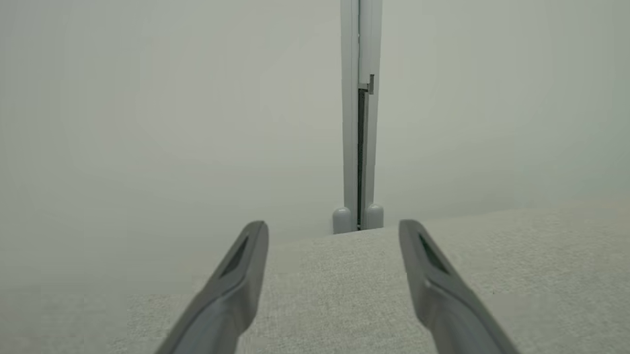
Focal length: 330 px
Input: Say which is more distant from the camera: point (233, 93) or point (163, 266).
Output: point (233, 93)
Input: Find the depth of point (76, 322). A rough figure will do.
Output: 0.26 m
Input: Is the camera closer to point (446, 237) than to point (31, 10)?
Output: yes
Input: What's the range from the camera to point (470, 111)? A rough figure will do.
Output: 0.65 m
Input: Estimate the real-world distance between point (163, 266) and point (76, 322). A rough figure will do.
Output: 0.09 m
